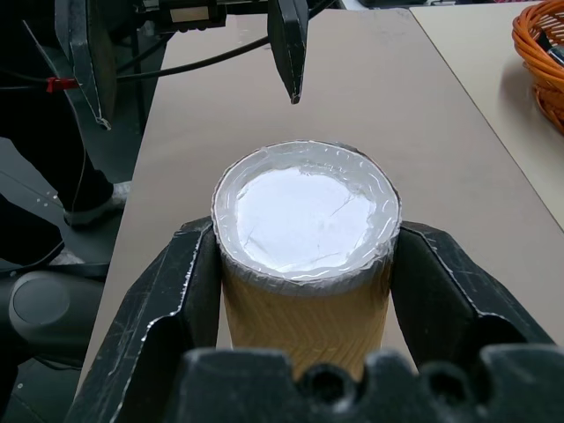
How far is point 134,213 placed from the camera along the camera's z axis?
1.044 feet

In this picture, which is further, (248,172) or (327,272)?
(248,172)

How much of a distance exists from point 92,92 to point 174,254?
7.8cm

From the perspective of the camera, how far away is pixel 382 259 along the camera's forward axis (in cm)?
8.2

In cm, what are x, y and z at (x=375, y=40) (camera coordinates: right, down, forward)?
(15.3, -26.4, 53.9)

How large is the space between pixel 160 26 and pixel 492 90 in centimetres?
44.4

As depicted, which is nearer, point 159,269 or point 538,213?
point 159,269

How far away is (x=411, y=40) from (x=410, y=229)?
0.56 metres

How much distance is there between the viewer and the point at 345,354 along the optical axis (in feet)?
0.31

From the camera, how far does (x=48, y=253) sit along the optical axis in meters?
1.04

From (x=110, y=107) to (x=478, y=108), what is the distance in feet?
1.45

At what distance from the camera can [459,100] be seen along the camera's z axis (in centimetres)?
44.3

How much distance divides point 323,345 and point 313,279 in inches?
0.96

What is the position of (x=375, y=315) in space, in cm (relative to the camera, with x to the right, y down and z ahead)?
(2.7, 2.9, 9.4)

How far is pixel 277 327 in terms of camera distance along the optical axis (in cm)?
8.8

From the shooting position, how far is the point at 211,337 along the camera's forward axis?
0.08 m

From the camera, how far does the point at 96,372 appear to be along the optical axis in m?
0.06

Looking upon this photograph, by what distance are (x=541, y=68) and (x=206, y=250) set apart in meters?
0.42

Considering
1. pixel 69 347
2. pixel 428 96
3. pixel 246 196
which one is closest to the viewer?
pixel 246 196

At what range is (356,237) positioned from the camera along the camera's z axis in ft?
0.29

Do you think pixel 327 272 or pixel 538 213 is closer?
pixel 327 272

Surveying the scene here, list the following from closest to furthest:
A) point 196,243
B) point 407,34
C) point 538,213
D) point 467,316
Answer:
point 467,316, point 196,243, point 538,213, point 407,34

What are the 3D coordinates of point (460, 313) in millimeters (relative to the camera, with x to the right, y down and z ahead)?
(33, 18, 62)
